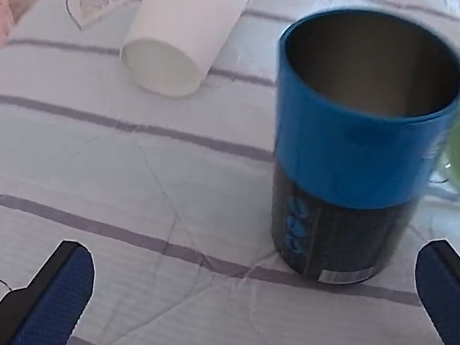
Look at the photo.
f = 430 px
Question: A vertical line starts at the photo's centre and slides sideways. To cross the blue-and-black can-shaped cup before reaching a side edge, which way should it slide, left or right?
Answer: Right.

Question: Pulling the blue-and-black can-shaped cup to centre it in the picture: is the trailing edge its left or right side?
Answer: Right.

